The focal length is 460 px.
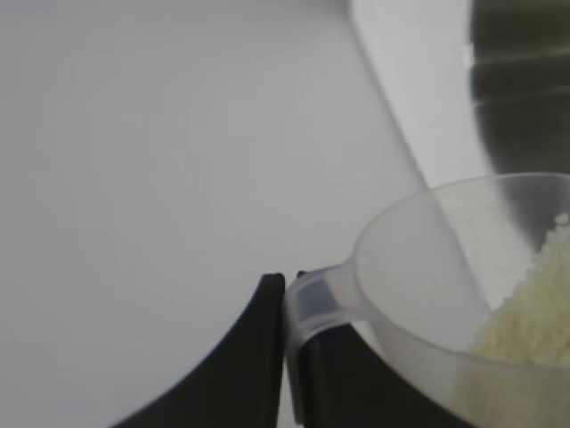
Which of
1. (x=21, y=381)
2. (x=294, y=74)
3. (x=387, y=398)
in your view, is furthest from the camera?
(x=294, y=74)

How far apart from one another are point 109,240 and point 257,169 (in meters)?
0.16

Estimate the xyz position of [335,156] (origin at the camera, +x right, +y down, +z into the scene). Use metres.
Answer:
(0.051, -0.052, 0.523)

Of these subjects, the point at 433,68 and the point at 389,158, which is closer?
the point at 433,68

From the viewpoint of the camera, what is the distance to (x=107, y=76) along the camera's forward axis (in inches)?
17.97

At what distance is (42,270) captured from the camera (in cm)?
39.6

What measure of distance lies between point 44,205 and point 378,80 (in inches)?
15.17

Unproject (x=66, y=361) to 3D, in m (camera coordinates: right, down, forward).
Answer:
(-0.185, 0.132, 0.383)

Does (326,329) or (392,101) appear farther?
(392,101)

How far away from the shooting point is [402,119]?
0.53 m

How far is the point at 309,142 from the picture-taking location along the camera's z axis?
1.694 ft

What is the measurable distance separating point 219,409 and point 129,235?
38.8 cm

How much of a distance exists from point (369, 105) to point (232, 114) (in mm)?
170

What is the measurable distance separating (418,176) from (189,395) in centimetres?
47.7

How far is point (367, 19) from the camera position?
56.3cm

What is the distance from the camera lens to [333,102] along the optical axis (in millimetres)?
539

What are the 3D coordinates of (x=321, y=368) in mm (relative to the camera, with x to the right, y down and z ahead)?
(5, 28, 77)

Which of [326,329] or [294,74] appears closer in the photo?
[326,329]

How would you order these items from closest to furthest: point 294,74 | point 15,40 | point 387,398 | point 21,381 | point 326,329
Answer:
point 387,398 → point 326,329 → point 21,381 → point 15,40 → point 294,74

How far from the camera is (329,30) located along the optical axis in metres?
0.56

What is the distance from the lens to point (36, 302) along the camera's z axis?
388 millimetres

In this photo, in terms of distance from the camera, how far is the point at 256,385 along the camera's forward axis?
0.07 metres

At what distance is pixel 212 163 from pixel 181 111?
2.45 inches
